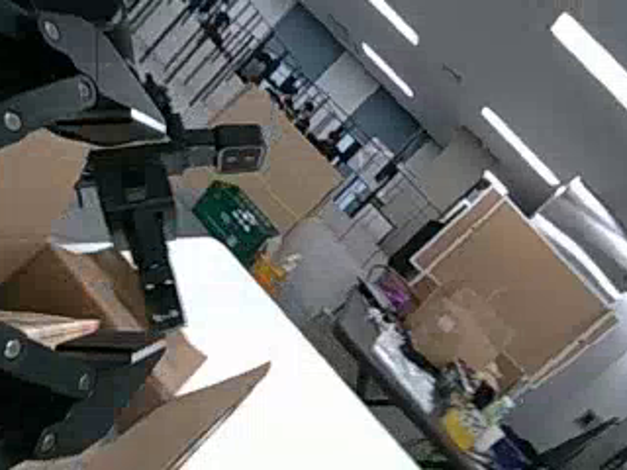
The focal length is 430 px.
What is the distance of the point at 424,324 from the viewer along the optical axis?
5.623 feet

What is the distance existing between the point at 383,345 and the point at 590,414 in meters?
3.96

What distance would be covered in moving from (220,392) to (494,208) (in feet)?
11.06

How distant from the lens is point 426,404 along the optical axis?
1.30 metres

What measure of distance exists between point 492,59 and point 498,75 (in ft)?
0.62

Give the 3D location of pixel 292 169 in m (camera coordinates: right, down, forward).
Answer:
(-0.158, -0.527, 3.440)

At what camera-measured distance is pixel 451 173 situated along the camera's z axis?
6.25 m

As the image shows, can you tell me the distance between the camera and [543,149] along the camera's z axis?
412.0cm

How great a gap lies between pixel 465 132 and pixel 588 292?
3.64m

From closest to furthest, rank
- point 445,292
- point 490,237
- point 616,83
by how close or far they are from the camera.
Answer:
point 445,292
point 616,83
point 490,237

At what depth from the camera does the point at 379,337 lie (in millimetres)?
1418

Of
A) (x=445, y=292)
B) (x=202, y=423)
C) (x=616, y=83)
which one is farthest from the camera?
(x=616, y=83)

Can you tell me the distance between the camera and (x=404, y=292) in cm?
323.5

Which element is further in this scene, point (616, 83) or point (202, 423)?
point (616, 83)

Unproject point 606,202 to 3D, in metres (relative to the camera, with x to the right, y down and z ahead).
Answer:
(2.842, -0.314, 3.888)

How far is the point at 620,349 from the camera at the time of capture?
4.03 m

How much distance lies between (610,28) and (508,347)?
232.5 cm

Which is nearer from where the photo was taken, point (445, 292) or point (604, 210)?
point (445, 292)

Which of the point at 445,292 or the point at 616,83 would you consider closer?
the point at 445,292

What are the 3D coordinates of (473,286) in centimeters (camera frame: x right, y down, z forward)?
(127.1, 41.4, 329.2)

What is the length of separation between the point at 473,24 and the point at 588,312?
8.351ft

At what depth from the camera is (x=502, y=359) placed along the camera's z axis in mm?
3277

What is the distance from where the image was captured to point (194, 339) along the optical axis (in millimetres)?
579
